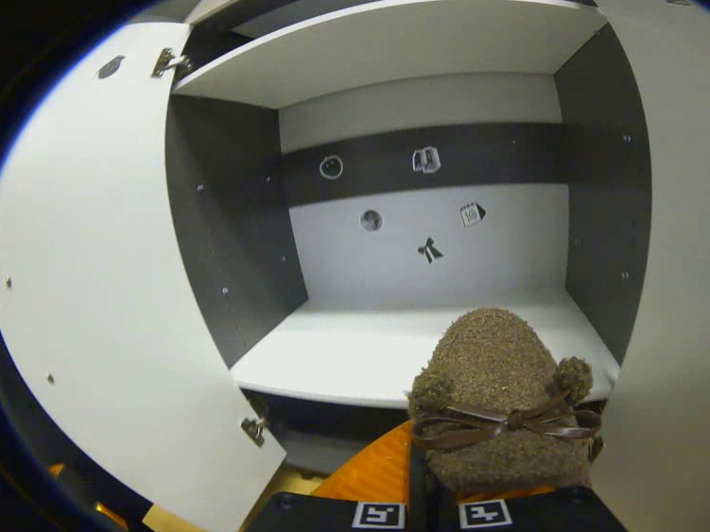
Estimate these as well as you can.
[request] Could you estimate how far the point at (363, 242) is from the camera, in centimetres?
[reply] Estimated at 55.8 cm.
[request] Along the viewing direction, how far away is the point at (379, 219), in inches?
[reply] That's 21.0 in.
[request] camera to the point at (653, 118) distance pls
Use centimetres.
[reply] The camera is 10.8 cm from the point at (653, 118).
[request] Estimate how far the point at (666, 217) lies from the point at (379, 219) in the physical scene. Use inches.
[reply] Around 17.5 in, point to point.
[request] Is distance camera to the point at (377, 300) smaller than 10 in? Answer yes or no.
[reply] no
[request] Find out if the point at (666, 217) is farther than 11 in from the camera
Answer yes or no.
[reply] no
